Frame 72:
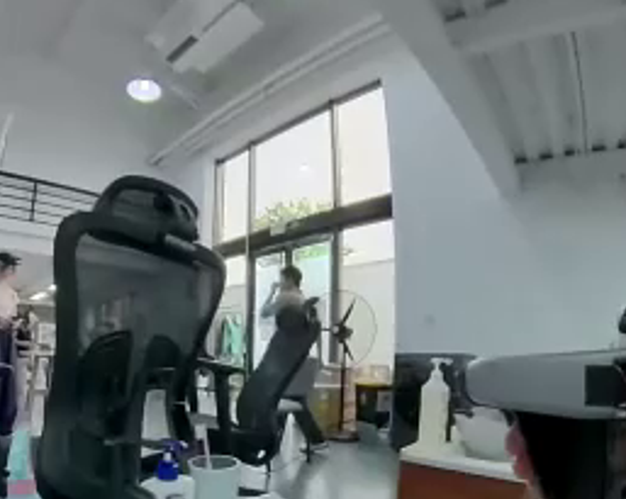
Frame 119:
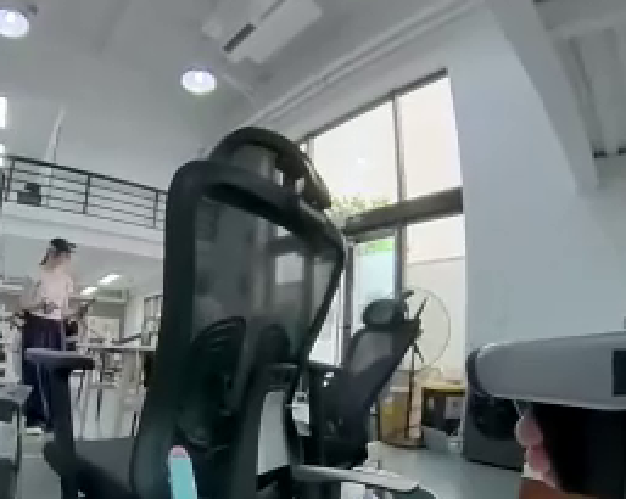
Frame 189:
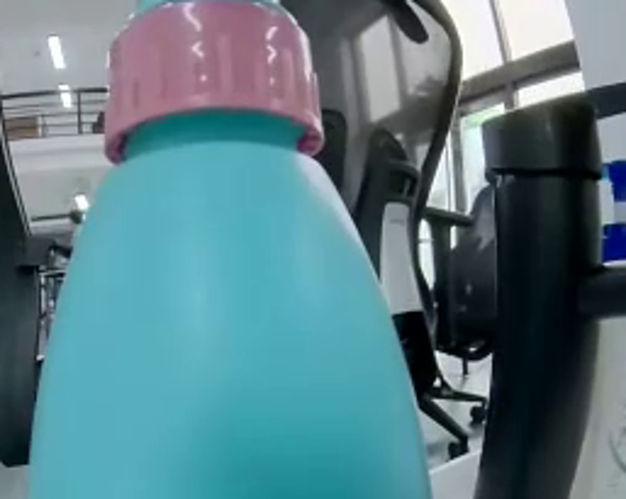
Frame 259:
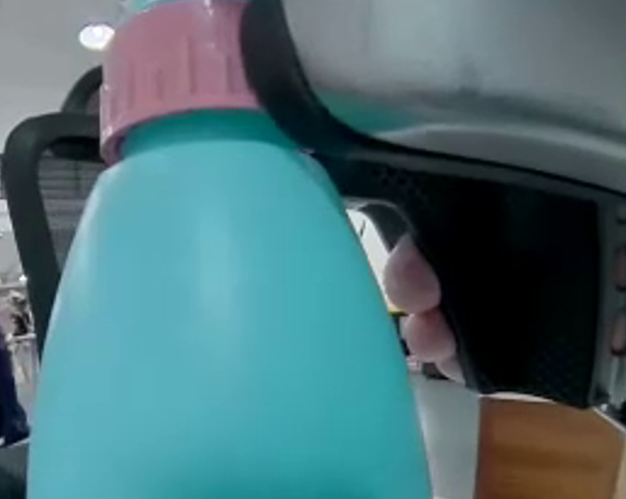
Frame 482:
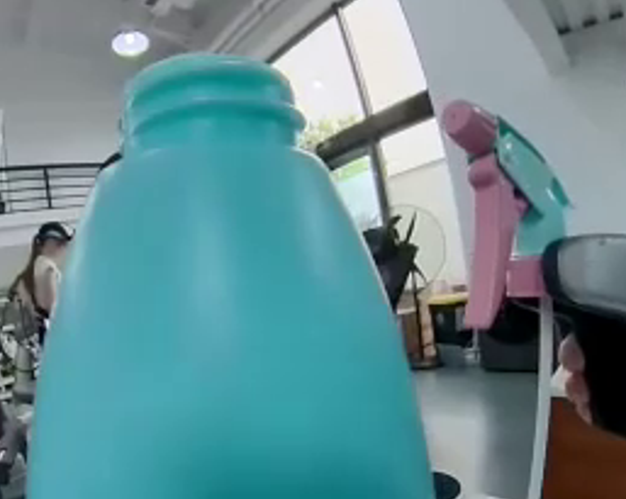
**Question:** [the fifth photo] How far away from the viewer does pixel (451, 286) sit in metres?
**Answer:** Approximately 3.85 meters.

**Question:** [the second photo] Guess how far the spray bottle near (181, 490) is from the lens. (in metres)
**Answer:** 0.18 meters, roughly.

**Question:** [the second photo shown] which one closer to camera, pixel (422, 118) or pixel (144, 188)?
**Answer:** I'd say pixel (422, 118).

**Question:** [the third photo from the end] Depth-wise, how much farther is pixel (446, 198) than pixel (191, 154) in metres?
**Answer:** Just about 4.63 meters.

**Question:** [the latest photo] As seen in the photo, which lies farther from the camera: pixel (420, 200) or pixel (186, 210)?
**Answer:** Pixel (420, 200) is farther.

